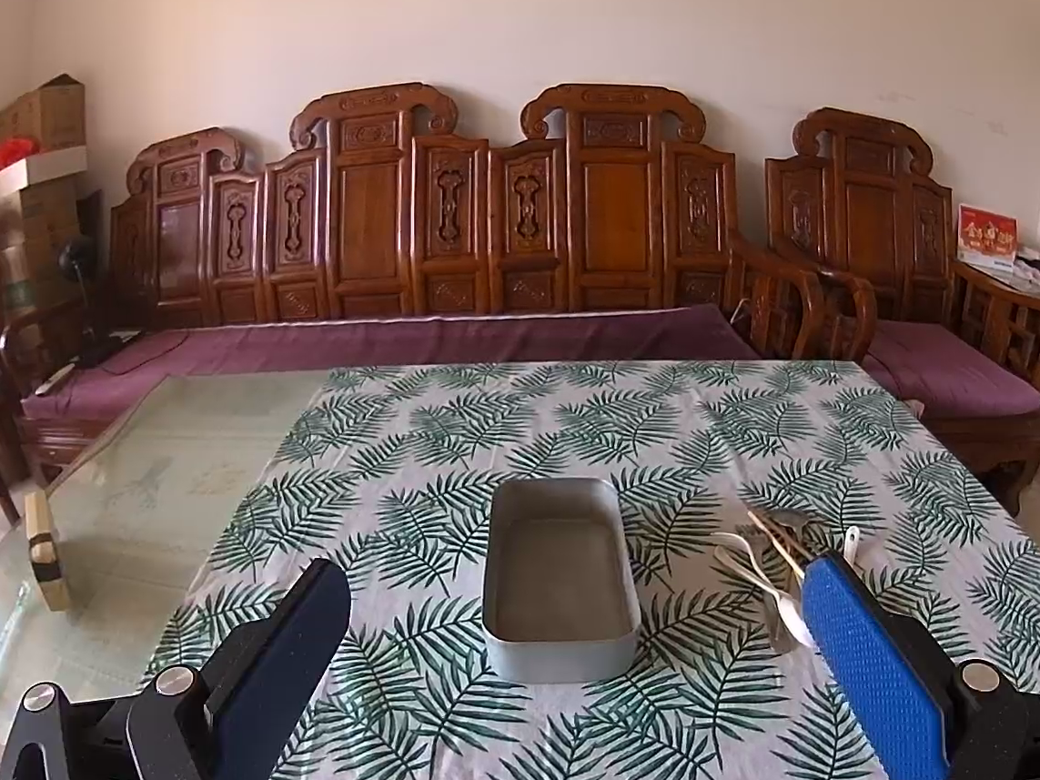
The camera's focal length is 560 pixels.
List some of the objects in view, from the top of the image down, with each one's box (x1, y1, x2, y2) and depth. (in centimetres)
wooden sofa: [0, 84, 858, 465], 147.4 cm
gray rectangular container: [482, 478, 641, 684], 47.5 cm
white spoon: [715, 533, 818, 650], 43.3 cm

